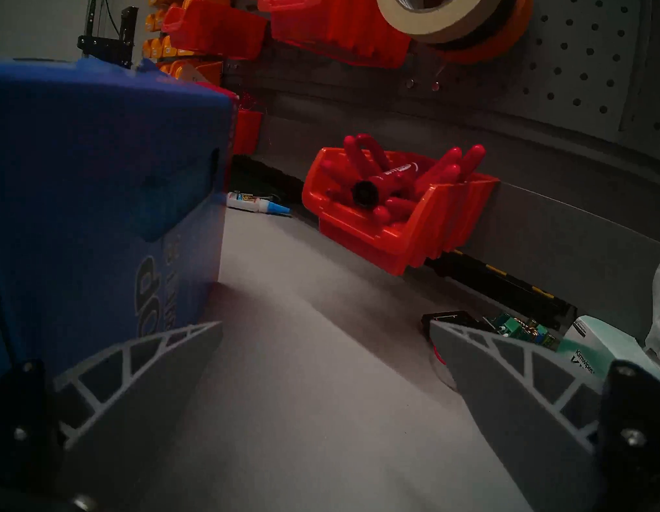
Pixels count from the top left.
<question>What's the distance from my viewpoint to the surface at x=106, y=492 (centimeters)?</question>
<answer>around 5.4 cm</answer>
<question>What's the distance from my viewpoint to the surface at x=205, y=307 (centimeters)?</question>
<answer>around 28.0 cm</answer>
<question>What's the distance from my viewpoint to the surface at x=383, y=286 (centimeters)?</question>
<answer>around 38.9 cm</answer>
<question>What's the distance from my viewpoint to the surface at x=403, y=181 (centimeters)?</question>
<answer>around 21.5 cm</answer>
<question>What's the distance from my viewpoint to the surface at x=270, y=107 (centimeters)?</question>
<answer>around 55.3 cm</answer>
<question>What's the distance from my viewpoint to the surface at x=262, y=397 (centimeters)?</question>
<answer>around 20.9 cm</answer>
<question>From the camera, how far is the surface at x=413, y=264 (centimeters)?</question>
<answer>around 24.4 cm</answer>
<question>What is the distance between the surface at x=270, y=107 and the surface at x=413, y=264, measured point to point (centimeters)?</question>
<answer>around 45.0 cm</answer>
